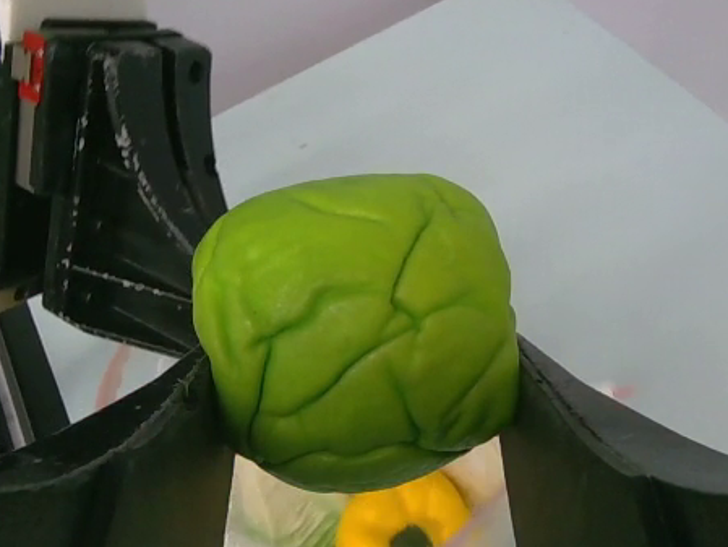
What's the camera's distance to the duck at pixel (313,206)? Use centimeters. I can't see the duck here.
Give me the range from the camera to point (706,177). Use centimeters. 60.9 cm
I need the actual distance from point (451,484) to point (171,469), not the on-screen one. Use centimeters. 25.5 cm
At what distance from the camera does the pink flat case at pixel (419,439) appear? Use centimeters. I'd need a view that shows the pink flat case, and this one doesn't.
